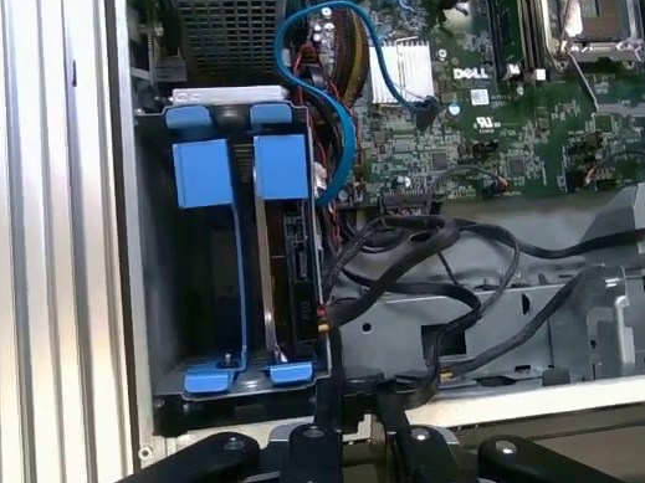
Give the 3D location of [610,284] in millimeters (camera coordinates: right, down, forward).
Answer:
(125, 19, 213)

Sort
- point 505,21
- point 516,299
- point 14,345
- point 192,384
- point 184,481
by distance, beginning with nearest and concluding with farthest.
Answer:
point 184,481
point 192,384
point 516,299
point 14,345
point 505,21

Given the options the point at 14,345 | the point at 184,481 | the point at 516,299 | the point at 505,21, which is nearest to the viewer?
the point at 184,481

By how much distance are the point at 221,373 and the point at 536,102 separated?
12.13 inches

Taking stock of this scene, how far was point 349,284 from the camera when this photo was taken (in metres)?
0.333

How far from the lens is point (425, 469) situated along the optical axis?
9.2 cm

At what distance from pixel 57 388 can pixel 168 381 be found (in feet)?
0.581

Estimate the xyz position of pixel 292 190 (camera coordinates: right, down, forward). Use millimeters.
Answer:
(-12, -20, 198)

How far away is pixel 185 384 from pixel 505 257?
26.2cm

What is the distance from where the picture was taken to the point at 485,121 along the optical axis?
1.179ft

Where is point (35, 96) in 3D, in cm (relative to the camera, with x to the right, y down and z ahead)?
(-20.0, -10.1, 34.0)

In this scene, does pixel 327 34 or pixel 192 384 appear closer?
pixel 192 384

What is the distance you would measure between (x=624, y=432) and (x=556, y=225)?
209 mm

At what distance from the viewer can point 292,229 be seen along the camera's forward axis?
0.202 metres

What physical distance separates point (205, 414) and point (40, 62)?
0.964 feet

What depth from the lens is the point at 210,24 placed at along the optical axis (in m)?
0.243

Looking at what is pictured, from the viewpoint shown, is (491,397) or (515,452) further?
(491,397)

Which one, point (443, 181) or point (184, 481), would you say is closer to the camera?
point (184, 481)

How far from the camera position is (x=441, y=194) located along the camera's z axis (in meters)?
0.349

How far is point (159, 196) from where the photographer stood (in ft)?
0.738

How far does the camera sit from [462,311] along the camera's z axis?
10.36 inches

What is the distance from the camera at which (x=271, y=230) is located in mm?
201

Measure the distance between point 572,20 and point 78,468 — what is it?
0.475 metres
